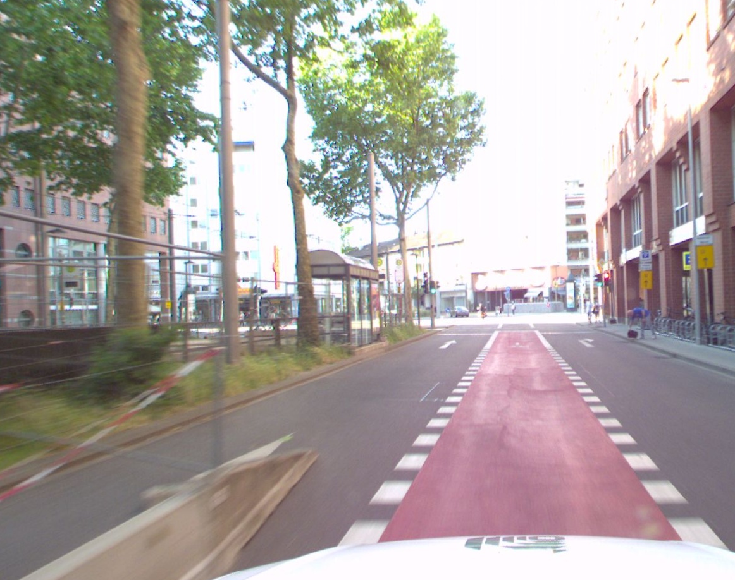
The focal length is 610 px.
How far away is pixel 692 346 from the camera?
17.3 meters

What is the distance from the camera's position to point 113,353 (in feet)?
30.1

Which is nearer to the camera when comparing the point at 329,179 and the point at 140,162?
the point at 140,162

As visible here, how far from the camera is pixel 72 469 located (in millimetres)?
6520

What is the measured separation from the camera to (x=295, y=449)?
5.84 metres

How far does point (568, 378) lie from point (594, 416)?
418 centimetres

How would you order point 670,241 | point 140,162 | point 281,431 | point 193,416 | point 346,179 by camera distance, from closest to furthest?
point 281,431 → point 193,416 → point 140,162 → point 670,241 → point 346,179

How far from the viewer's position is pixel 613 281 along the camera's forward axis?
38758mm

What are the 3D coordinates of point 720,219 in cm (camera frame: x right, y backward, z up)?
(1116, -1750, 223)

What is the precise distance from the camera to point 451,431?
7.23 meters

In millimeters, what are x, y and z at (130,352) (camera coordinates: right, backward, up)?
(-2999, -9147, -841)

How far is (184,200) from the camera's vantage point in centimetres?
8732

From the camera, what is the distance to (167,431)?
8.27m

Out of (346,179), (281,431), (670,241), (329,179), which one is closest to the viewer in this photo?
(281,431)

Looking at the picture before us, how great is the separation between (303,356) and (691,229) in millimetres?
15081

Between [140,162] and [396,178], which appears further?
[396,178]

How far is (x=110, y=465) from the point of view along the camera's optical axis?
660cm

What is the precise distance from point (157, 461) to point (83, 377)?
3.53m

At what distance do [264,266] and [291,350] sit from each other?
6919 centimetres

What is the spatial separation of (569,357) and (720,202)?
23.2 ft

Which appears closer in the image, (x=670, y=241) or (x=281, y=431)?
(x=281, y=431)

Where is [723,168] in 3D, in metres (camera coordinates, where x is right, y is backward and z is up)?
(11.25, -17.48, 3.84)

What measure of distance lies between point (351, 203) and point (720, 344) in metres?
25.2
